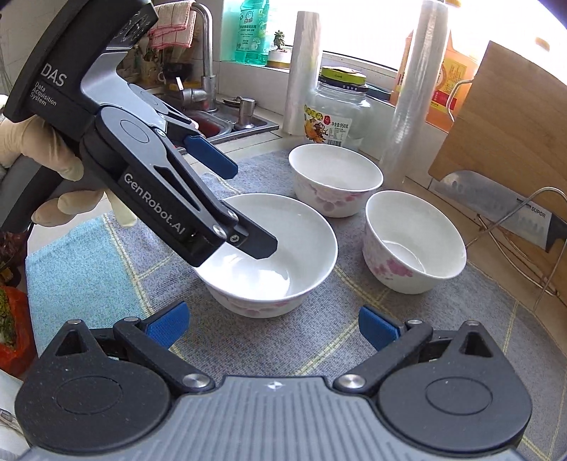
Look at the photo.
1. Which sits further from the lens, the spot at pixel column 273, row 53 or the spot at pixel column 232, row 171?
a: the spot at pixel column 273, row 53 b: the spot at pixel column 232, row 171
a: the spot at pixel column 273, row 53
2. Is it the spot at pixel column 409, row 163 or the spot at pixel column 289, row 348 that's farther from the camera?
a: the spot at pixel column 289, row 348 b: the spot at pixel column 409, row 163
b: the spot at pixel column 409, row 163
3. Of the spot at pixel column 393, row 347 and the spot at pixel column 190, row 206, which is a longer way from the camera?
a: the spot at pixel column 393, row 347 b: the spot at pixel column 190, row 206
b: the spot at pixel column 190, row 206
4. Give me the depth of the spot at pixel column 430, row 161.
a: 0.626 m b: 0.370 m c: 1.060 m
b: 0.370 m
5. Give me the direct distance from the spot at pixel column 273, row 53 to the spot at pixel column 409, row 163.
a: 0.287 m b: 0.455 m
b: 0.455 m
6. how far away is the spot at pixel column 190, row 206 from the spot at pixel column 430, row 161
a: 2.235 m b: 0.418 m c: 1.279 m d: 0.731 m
b: 0.418 m
